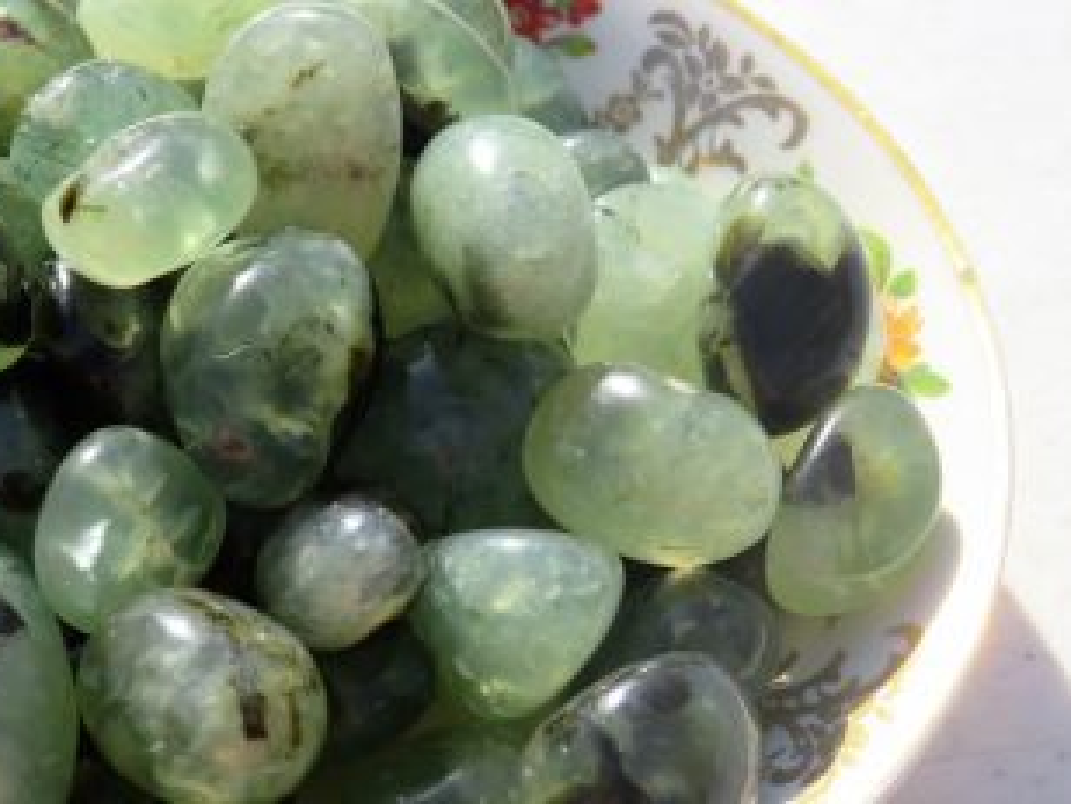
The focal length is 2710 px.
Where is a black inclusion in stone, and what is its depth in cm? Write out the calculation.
Pixel: (798, 328)
Edges: (791, 429), (801, 255)
Span in pixels = √((801 - 791)² + (429 - 255)²) = 174 px
Real span ≈ 1.6 cm
Distance from the camera = focal length · real span / span in pixels = 2710 · 1.6 / 174 = 24.9 cm
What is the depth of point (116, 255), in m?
0.232
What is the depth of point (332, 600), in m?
0.228
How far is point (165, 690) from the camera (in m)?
0.223
